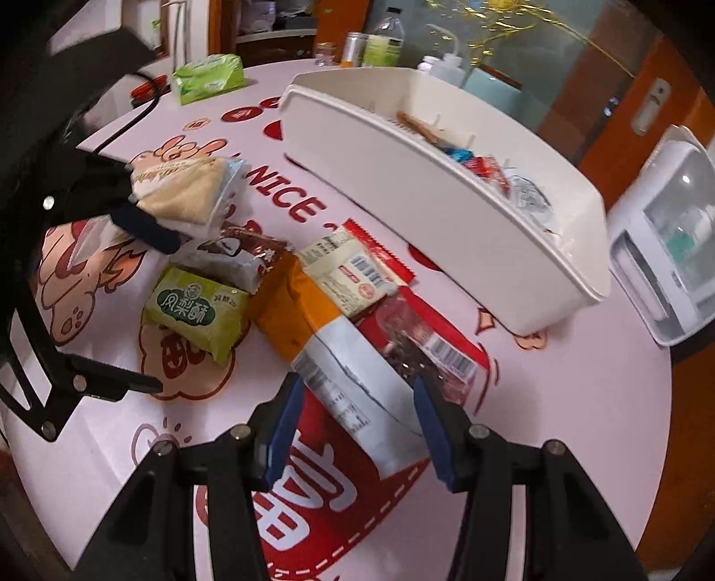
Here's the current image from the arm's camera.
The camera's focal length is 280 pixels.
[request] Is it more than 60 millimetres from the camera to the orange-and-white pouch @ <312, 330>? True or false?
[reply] true
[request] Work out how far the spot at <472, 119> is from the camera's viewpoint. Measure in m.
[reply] 0.284
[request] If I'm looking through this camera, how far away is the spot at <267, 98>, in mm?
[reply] 326
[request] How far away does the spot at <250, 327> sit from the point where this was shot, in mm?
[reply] 162
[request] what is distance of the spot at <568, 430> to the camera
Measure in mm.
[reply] 166
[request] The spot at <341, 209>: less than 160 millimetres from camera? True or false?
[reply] false
